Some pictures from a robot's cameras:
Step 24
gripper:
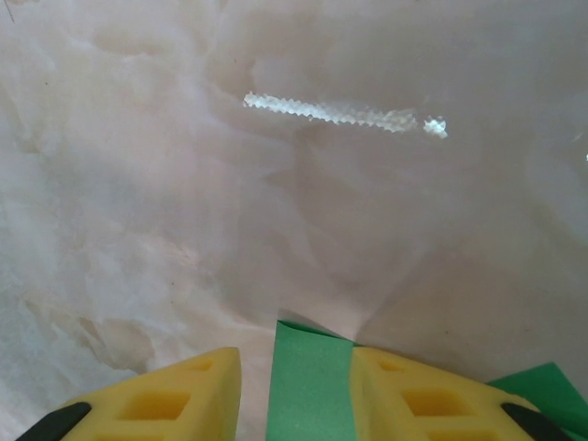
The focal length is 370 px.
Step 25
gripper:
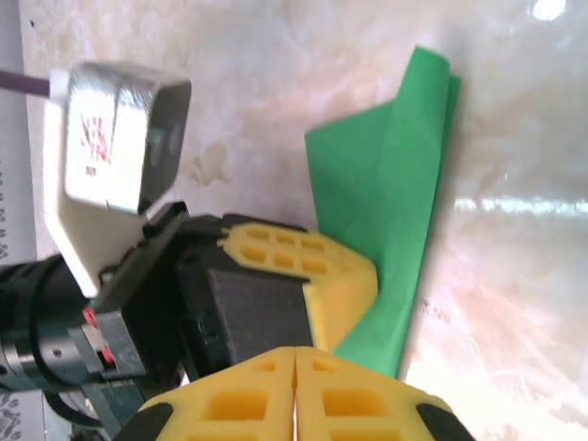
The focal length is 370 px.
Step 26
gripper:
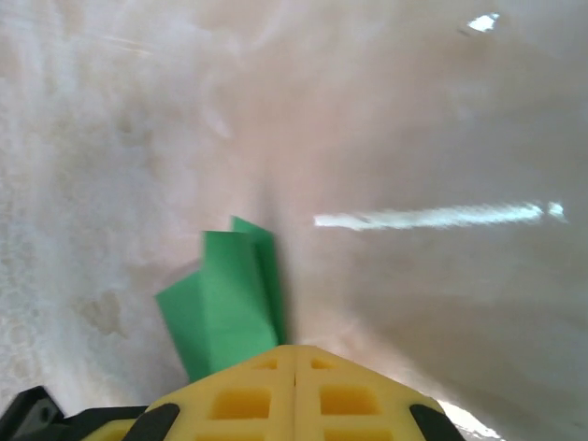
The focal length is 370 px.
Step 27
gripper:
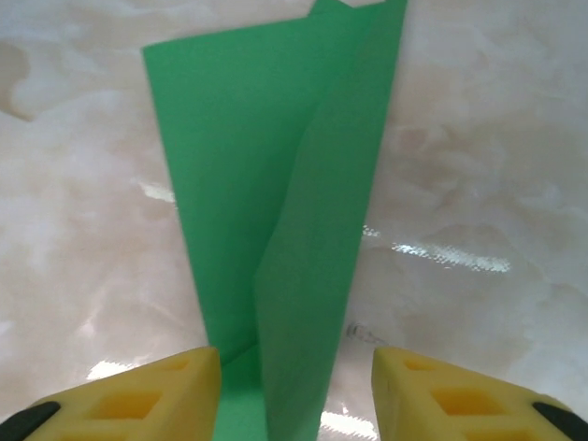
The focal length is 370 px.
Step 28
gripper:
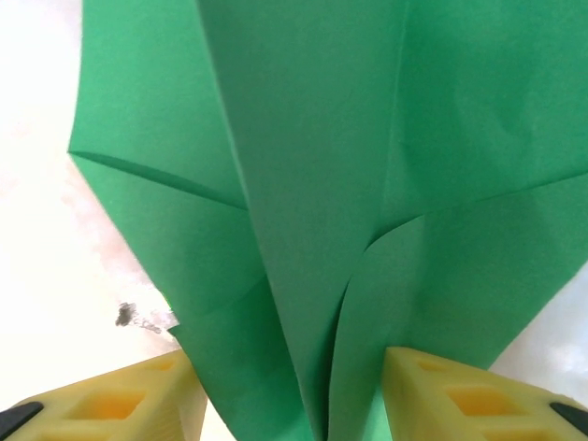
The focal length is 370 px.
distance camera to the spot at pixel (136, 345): 4 inches
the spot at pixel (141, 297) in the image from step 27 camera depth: 5 inches
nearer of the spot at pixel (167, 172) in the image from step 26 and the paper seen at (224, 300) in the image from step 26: the paper seen at (224, 300) in the image from step 26
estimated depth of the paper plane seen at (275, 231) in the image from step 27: 5 inches
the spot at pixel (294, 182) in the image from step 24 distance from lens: 3 inches
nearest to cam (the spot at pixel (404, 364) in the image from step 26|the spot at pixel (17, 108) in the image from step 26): the spot at pixel (404, 364) in the image from step 26
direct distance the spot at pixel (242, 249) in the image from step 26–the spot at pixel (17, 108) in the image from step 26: 11 inches
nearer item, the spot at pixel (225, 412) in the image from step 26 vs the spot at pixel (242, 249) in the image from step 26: the spot at pixel (225, 412) in the image from step 26
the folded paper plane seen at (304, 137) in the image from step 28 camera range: 3 inches
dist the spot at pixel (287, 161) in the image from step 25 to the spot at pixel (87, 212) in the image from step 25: 4 inches
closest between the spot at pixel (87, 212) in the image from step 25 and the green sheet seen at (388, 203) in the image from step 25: the spot at pixel (87, 212) in the image from step 25
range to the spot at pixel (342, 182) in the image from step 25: 7 inches
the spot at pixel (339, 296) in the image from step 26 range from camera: 4 inches
